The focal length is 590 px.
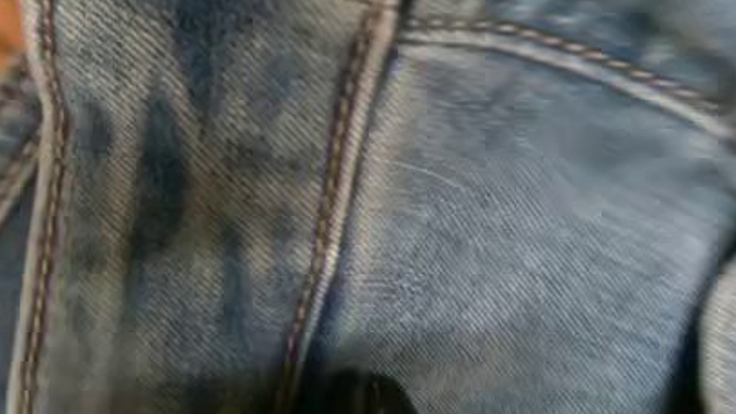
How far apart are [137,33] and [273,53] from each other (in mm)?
24

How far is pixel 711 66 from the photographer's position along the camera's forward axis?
114mm

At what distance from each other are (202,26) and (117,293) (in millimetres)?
51

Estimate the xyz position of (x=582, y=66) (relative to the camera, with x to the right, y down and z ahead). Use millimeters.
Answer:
(41, -27, 111)

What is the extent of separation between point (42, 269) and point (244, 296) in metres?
0.036

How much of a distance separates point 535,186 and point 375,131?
0.107ft

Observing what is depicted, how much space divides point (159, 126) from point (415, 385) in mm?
67

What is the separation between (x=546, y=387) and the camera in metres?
0.115

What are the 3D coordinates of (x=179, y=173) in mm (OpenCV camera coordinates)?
(-34, -6, 107)

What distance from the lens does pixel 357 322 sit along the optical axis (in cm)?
11.1

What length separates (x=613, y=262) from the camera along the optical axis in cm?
11.5

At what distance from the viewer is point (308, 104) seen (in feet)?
0.357

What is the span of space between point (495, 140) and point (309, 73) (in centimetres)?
3.7

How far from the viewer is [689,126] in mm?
115

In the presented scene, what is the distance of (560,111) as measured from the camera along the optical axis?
112 millimetres

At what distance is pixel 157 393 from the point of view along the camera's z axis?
10.8cm

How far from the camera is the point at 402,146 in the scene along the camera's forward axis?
0.360 ft

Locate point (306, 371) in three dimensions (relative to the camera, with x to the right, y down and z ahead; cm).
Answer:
(-1.1, 3.1, 11.1)
